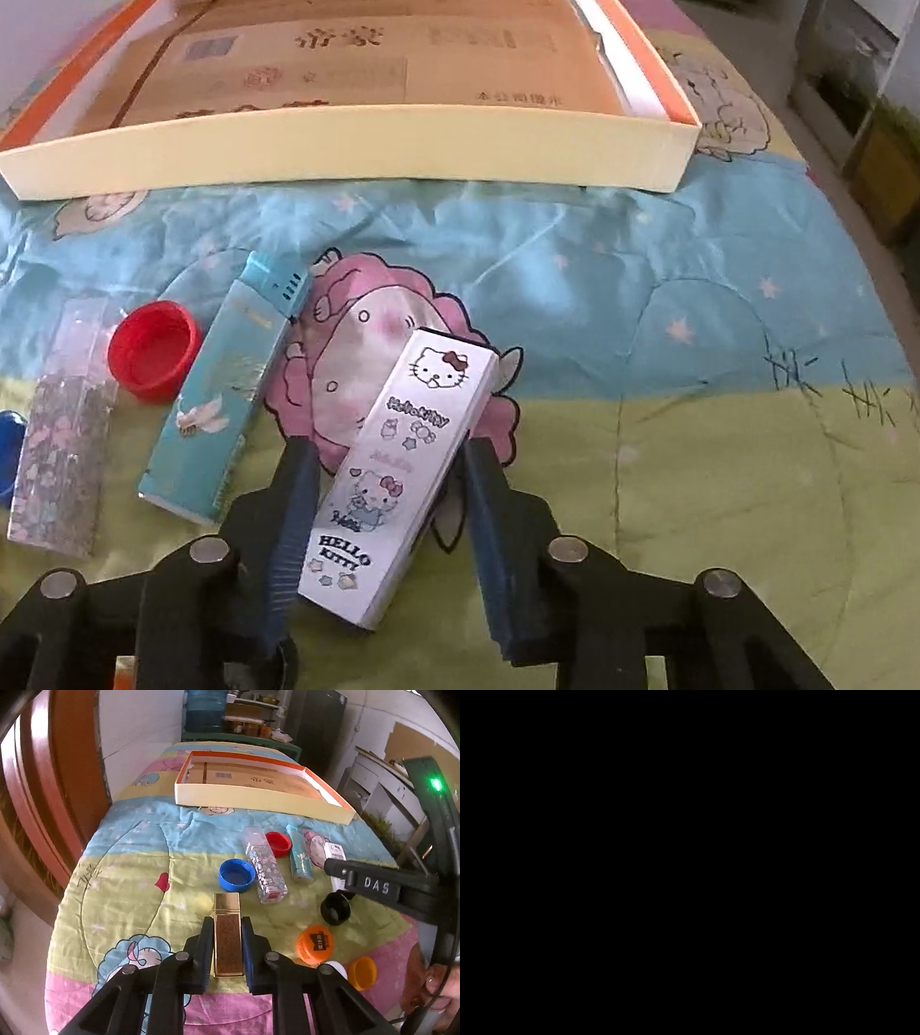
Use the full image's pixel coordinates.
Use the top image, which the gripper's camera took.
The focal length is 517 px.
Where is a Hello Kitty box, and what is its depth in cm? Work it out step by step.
Location: (400, 474)
Opposite edges: (348, 449), (437, 494)
Apparent size = sqrt((437 - 348)**2 + (494 - 449)**2) = 100 px
True size ~ 2.4 cm
Depth = focal length * true size / apparent size = 517 * 2.4 / 100 = 12.4 cm
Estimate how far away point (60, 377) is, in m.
0.129
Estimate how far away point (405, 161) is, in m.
0.178
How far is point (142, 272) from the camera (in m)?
0.171
